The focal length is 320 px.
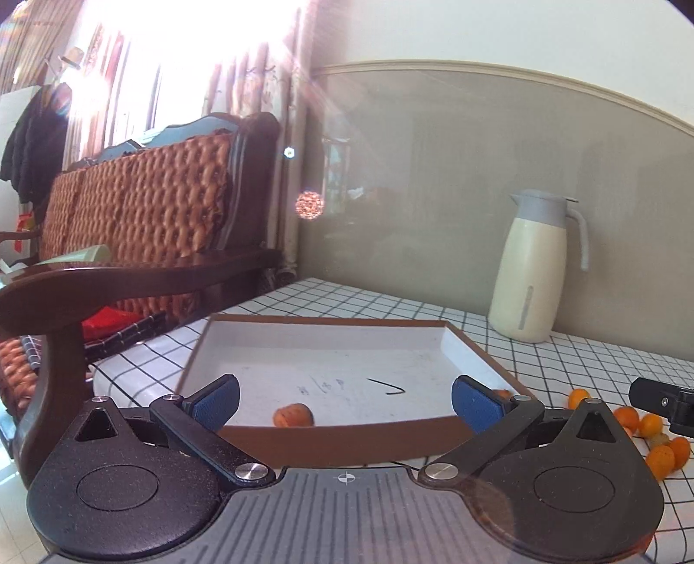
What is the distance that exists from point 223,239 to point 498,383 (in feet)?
1.949

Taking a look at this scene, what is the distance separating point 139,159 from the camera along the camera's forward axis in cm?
80.4

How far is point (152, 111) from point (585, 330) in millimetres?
1800

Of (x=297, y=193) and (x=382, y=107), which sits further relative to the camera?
(x=297, y=193)

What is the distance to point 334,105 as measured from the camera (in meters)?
0.706

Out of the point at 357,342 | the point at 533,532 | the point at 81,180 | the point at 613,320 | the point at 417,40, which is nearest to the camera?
the point at 533,532

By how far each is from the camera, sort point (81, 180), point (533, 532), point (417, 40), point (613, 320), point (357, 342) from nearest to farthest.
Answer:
point (533, 532), point (357, 342), point (613, 320), point (417, 40), point (81, 180)

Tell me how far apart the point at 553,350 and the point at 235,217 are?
69.4 cm

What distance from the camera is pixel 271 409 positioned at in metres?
0.300

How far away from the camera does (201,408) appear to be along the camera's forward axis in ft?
0.322

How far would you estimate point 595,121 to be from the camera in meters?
0.467

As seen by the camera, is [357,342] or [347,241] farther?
[347,241]

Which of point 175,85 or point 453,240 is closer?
point 453,240

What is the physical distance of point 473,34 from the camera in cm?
52.8

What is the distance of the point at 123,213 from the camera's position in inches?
32.03

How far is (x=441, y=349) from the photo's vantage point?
46.4cm

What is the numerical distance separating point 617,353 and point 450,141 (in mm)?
578

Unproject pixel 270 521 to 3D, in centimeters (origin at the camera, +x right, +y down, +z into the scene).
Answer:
(-1.3, 3.9, 4.6)

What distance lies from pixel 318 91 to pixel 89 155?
1.499 metres

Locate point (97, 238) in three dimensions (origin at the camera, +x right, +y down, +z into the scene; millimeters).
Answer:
(-864, -214, 866)

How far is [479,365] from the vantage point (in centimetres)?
37.2

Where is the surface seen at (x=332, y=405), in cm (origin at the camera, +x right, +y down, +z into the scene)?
(-1.4, 10.7, 31.7)

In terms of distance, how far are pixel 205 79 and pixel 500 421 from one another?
1.071 meters
